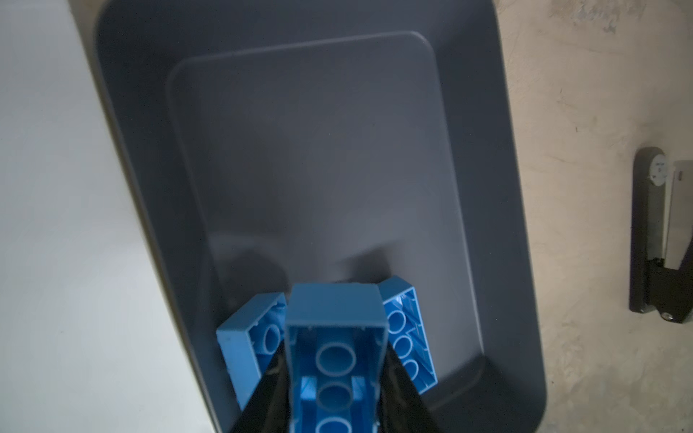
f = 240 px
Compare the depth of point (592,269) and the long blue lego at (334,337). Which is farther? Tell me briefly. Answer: My answer is point (592,269).
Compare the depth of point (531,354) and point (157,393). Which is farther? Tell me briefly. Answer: My answer is point (531,354).
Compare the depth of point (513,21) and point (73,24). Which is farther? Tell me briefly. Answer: My answer is point (513,21).
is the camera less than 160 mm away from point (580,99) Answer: no
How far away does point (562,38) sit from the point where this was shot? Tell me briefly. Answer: It's about 201 mm away.
